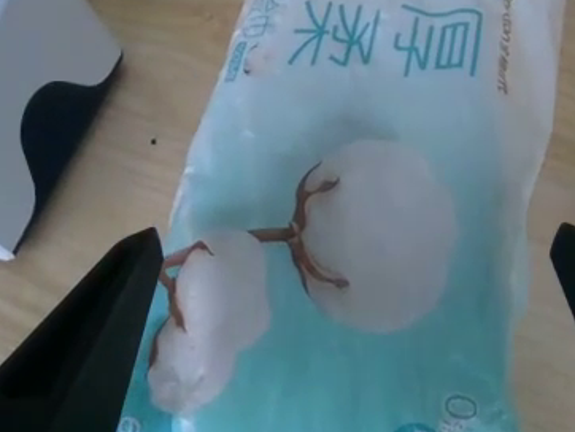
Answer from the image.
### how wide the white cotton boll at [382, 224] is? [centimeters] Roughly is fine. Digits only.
4

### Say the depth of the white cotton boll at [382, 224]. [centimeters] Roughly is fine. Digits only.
13

